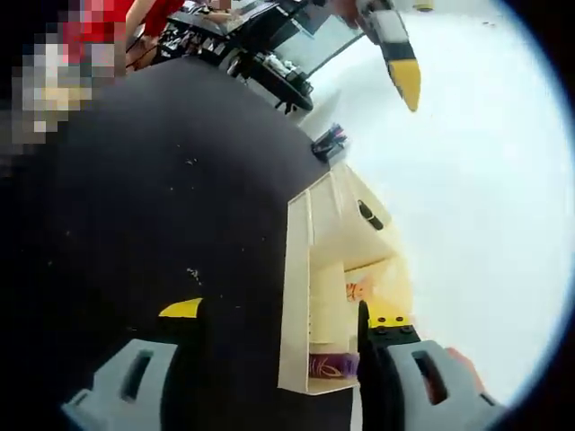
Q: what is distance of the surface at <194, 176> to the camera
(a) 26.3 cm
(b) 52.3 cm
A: a
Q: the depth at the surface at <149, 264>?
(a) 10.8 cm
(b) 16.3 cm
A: b
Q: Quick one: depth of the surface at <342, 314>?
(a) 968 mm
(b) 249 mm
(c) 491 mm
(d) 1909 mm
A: b
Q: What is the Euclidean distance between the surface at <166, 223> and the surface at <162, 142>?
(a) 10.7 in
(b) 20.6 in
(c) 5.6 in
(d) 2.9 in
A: c
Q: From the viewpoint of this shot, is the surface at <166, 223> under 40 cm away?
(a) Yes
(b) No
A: a
